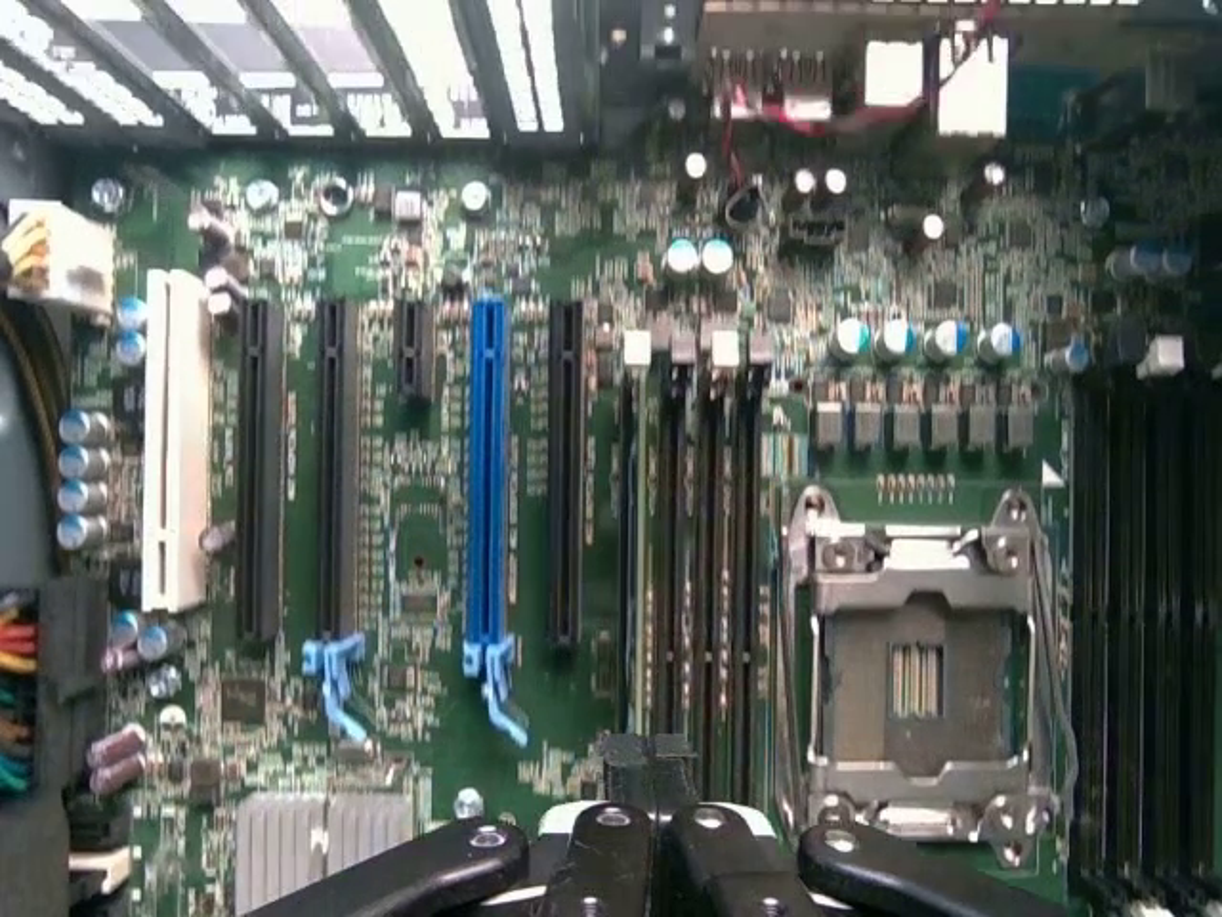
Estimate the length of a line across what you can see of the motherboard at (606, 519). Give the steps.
True span ~ 27.4 cm
Opposite edges: (59, 530), (1075, 510)
Span in the image = sqrt((1075 - 59)**2 + (530 - 510)**2) = 1016 px
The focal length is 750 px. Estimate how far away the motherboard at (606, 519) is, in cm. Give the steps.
Distance = focal length * true span / span in the image = 750 * 27.4 / 1016 = 20.2 cm
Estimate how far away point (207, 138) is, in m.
0.201
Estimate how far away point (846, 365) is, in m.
0.207
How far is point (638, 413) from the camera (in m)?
0.193
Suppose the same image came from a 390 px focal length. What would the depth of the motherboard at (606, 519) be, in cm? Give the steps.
Distance = focal length * true span / span in the image = 390 * 27.4 / 1016 = 10.5 cm
